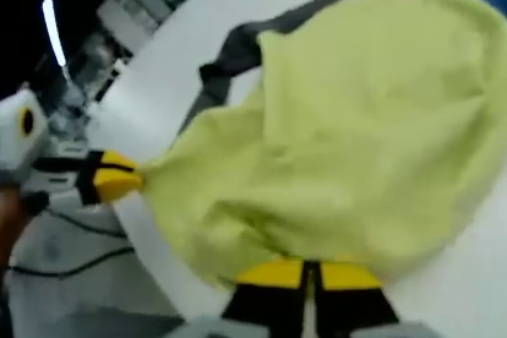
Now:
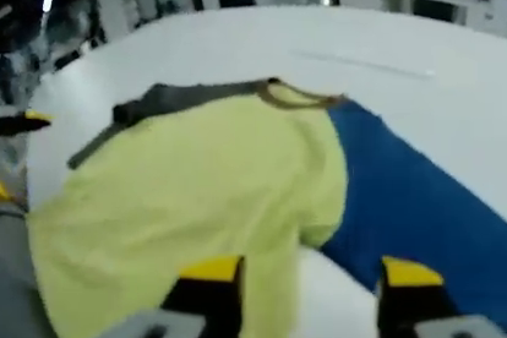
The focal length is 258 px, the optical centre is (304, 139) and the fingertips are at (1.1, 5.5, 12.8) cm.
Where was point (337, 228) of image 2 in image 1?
out of view
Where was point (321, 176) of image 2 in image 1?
[502, 42]
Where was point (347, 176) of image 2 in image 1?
out of view
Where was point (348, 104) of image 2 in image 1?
out of view
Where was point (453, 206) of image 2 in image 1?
out of view
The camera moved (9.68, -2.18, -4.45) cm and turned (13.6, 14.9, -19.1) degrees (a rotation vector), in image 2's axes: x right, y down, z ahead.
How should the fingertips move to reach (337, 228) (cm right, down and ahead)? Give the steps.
In image 1: out of view, so can't triangulate
Depth ≈ 18.9 cm
Right of the camera ≈ 2.5 cm
Down from the camera ≈ 6.8 cm
From the fingertips = (right, down, depth) − fingertips = (2.5, 6.8, 18.9) − (1.1, 5.5, 12.8) = (1.4, 1.3, 6.1) cm
Is that point where the fingertips would close? no
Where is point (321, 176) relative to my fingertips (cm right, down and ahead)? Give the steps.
In image 1: (502, 42)
Lens distortion: too large to triangulate
Depth ≈ 22.9 cm
Right of the camera = (x − centre x) × depth / focal length = (321 − 304) × 22.9 / 258 = 1.5 cm
Down from the camera = (y − centre y) × depth / focal length = (176 − 139) × 22.9 / 258 = 3.3 cm
From the fingertips = (right, down, depth) − fingertips = (1.5, 3.3, 22.9) − (1.1, 5.5, 12.8) = (0.4, -2.2, 10.1) cm
Is that point where the fingertips would close? no
